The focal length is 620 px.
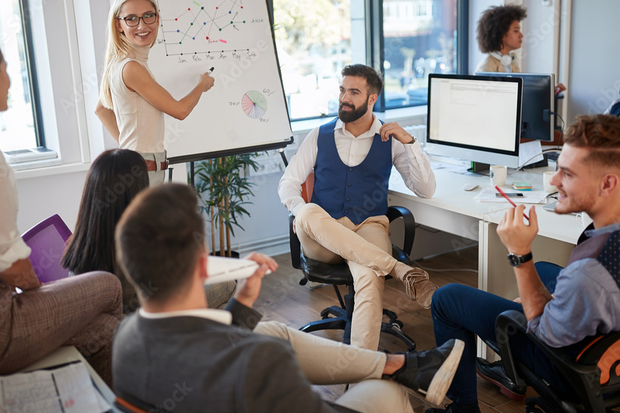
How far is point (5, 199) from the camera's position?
1580mm

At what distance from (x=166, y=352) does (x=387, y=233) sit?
182 cm

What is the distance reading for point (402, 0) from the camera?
16.6 ft

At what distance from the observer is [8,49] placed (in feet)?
11.4

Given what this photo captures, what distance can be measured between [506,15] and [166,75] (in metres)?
2.64

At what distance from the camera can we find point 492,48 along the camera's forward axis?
4589 mm

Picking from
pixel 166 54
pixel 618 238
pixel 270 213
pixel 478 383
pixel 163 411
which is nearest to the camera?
pixel 163 411

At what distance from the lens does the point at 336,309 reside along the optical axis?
10.4ft

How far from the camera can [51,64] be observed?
341 centimetres

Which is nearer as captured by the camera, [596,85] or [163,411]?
[163,411]

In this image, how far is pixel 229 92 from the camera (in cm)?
339

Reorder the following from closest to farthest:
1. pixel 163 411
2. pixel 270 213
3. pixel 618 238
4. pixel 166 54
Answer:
pixel 163 411
pixel 618 238
pixel 166 54
pixel 270 213

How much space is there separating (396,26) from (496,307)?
3537mm

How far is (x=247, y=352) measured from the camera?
113 centimetres

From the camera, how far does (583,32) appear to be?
495 centimetres

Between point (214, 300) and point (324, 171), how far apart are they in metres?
0.94

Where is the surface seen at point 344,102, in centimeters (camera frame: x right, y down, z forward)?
(16, -49, 293)

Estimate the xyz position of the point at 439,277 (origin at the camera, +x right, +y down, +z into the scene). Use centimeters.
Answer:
(79, 43, 379)

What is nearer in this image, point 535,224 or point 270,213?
point 535,224

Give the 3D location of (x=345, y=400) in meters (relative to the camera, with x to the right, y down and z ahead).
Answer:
(0.09, 0.48, 1.54)

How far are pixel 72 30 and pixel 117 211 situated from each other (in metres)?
1.94

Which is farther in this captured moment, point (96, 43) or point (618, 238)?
point (96, 43)

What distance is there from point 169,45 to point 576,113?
11.5ft
